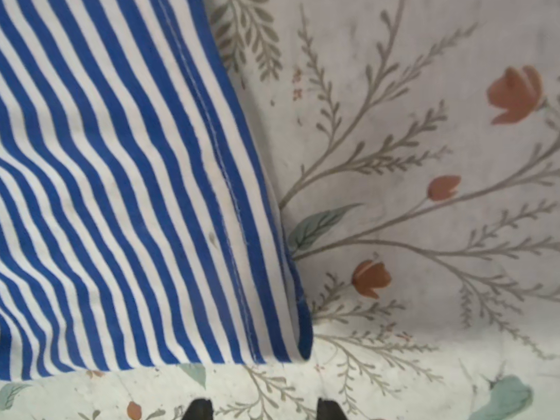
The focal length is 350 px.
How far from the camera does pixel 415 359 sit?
0.377 ft

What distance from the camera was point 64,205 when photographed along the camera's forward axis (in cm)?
11.4

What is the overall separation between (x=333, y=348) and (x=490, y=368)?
0.161 feet

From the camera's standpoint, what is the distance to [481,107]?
8.9cm

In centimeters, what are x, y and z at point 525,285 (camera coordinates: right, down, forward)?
(7.0, 2.0, 10.1)

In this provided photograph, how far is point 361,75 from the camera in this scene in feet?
0.299

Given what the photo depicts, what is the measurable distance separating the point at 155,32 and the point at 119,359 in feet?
0.356

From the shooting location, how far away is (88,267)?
121mm

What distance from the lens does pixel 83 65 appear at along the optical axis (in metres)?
0.097

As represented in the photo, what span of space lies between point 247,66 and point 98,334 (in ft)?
0.349

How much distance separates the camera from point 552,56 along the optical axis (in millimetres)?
83

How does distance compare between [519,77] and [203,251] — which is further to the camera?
[203,251]

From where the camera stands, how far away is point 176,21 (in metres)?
0.090

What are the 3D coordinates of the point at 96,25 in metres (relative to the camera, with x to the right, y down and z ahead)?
(-0.050, -0.046, 0.093)

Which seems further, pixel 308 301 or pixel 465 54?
pixel 308 301

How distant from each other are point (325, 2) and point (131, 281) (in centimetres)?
10.1

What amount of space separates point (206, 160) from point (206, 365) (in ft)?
0.254

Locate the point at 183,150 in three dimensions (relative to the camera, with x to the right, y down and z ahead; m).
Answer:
(-0.028, -0.016, 0.100)

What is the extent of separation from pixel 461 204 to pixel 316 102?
0.048 meters

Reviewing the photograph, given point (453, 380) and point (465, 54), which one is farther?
point (453, 380)

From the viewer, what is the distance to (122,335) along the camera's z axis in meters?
0.126
